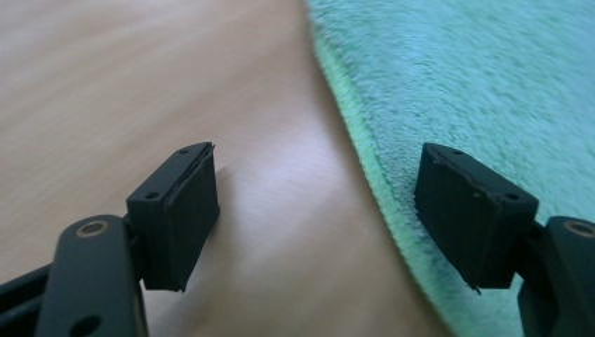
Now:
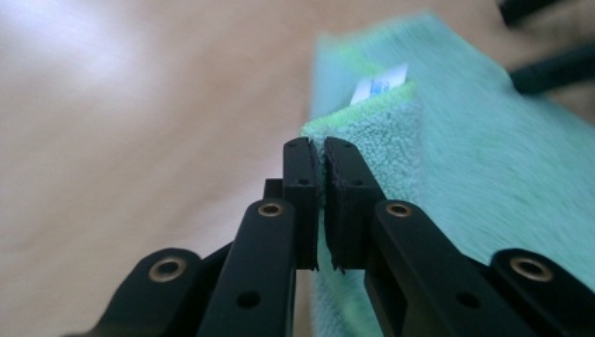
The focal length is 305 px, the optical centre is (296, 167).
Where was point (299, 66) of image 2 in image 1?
out of view
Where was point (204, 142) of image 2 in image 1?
out of view
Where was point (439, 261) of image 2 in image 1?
on the gripper
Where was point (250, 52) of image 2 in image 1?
out of view
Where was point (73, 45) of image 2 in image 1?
out of view
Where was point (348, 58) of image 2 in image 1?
out of view
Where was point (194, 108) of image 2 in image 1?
out of view
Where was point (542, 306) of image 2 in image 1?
on the gripper
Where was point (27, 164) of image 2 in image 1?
out of view
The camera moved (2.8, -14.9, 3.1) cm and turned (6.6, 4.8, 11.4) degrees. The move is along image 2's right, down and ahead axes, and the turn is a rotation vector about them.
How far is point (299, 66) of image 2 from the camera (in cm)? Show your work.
Match in image 1: out of view, so can't triangulate
Estimated depth ≈ 19.1 cm
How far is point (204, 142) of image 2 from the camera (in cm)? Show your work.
Match in image 1: out of view, so can't triangulate
Estimated depth ≈ 16.5 cm
